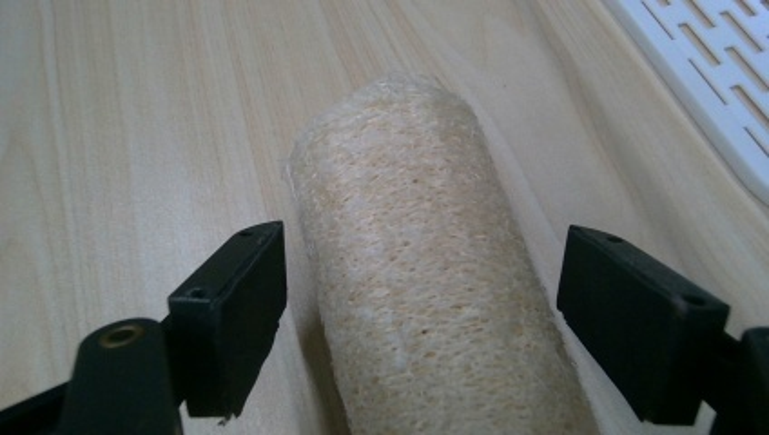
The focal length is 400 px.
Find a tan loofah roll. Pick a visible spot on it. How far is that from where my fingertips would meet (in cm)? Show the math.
Where the fingertips would meet: at (415, 240), depth ≈ 11.2 cm
Tan loofah roll: at (408, 182), depth ≈ 7.6 cm
Ahead = object depth − fingertip depth = 7.6 − 11.2 = -3.6 cm
Right of the fingertips ≈ -0.4 cm
Down from the fingertips ≈ -1.3 cm
Straight-line distance = √(ahead² + right² + down²) = √((-3.6)² + (-0.4)² + (-1.3)²) = 3.8 cm
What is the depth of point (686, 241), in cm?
12.0
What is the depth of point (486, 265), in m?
0.071
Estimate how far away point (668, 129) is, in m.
0.136
